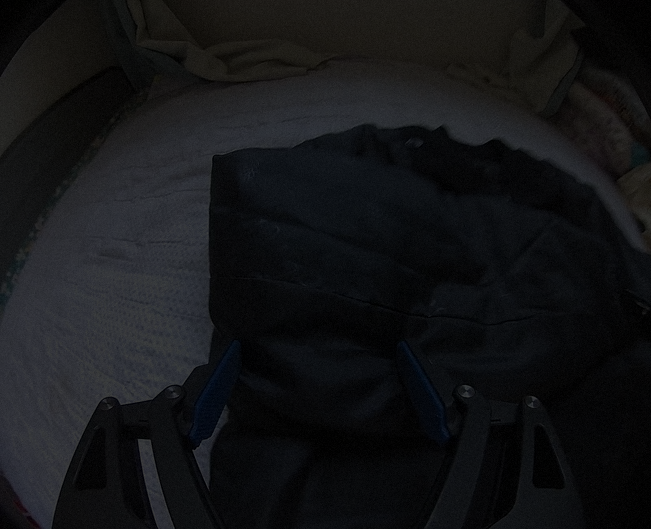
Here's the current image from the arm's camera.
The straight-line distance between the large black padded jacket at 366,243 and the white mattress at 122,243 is 272 mm.
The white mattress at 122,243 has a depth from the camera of 223 mm.
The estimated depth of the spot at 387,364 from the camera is 104 mm.
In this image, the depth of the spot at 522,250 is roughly 128 mm.
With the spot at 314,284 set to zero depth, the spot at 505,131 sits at 192 mm.
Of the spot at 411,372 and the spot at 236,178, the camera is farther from the spot at 236,178.
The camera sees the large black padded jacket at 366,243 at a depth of 120 mm.
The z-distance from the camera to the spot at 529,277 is 118 mm.
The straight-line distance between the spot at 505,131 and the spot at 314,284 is 473 mm.
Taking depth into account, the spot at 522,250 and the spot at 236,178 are 190 mm apart.
